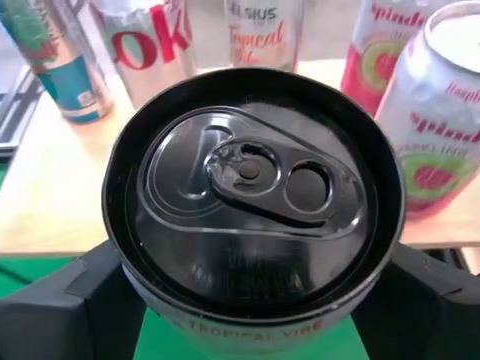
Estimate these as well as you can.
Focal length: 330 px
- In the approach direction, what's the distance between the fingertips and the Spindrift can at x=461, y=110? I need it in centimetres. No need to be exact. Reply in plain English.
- It's 5 cm.
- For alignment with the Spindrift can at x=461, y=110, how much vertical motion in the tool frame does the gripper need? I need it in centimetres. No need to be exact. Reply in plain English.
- Jog 3 cm up.
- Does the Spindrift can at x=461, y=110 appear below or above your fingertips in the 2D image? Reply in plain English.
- The Spindrift can at x=461, y=110 appears above the fingertips in the 2D image.
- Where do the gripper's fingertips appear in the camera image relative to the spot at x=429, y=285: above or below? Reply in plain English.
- The gripper's fingertips appear above the spot at x=429, y=285 in the camera image.
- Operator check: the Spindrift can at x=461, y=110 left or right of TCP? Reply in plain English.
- Going by the photo, right.
